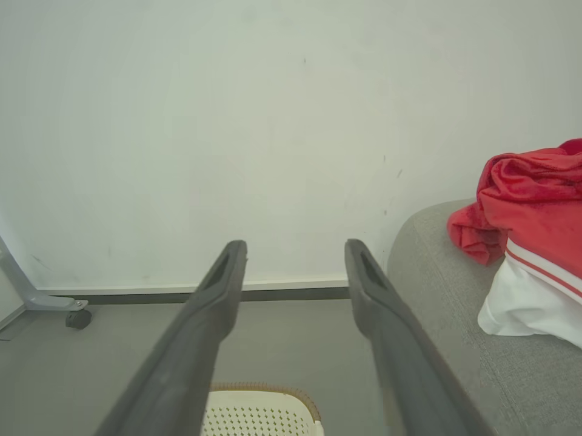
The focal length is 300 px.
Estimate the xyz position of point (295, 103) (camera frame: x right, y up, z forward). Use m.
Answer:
(0.010, 0.231, 0.610)

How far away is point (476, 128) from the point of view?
574mm

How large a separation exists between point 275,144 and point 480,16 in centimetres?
43.7

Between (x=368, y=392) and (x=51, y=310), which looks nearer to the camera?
(x=368, y=392)

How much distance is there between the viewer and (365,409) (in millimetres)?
515

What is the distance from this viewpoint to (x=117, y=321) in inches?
32.98

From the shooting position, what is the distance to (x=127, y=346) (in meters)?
0.750

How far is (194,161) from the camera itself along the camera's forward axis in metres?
0.690

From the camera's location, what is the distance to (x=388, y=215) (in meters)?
0.674

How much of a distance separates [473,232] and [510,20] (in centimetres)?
43.0

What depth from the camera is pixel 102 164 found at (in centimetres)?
72.7

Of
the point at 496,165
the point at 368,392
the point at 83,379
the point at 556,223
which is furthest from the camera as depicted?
the point at 83,379

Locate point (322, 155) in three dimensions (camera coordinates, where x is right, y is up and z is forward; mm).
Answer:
(68, 135, 643)

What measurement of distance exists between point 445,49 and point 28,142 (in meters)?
0.950

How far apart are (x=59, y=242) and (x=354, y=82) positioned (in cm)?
89.3

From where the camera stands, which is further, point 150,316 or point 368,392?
point 150,316

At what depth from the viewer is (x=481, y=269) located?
32.7 cm

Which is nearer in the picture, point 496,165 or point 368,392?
point 496,165

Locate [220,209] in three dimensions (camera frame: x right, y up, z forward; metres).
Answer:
(-0.171, 0.020, 0.731)

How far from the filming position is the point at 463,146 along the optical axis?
591 millimetres

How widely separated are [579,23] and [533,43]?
82mm

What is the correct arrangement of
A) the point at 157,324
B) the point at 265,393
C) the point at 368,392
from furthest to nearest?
the point at 157,324
the point at 368,392
the point at 265,393

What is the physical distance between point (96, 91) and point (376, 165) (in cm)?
62.6
